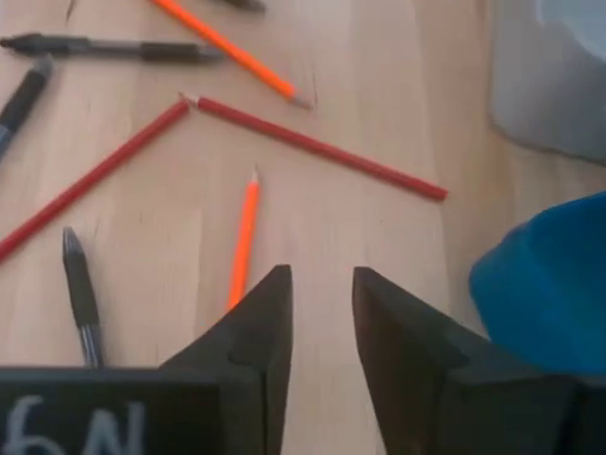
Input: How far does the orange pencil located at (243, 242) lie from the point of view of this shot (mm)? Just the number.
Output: 227
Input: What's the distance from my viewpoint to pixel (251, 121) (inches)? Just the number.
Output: 9.9
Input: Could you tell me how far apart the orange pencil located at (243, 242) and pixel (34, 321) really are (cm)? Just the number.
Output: 11.5
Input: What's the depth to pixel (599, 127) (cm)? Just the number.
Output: 23.7
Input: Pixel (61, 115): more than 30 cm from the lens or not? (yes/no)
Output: no
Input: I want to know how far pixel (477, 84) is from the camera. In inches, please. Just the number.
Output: 11.3
